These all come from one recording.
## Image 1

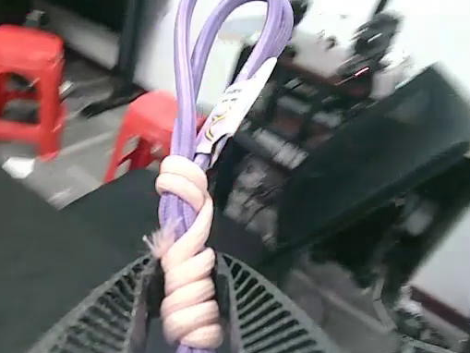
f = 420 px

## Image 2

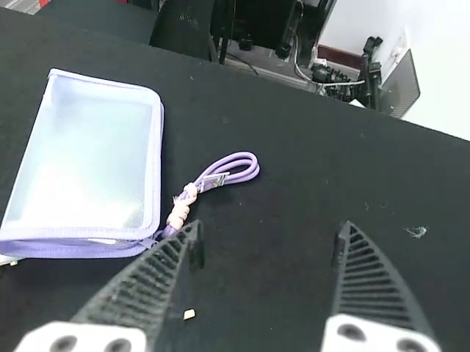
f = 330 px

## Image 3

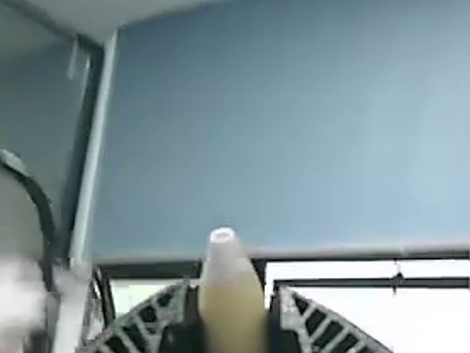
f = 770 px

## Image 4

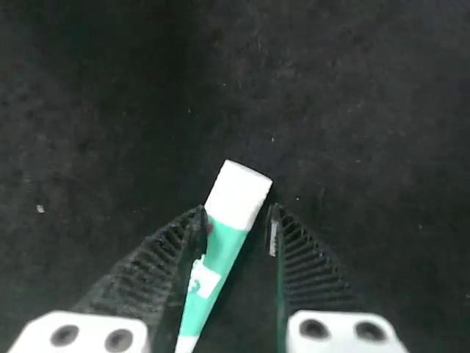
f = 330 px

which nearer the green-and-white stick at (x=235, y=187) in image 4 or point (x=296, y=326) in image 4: point (x=296, y=326) in image 4
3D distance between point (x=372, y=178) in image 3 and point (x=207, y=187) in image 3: 0.7 m
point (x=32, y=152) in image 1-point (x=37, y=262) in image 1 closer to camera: point (x=37, y=262) in image 1
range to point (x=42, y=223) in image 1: 0.5 m
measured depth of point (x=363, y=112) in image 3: 2.6 m
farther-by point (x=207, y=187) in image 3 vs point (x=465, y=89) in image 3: 0.6 m
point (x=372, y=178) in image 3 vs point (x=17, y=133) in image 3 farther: point (x=17, y=133) in image 3
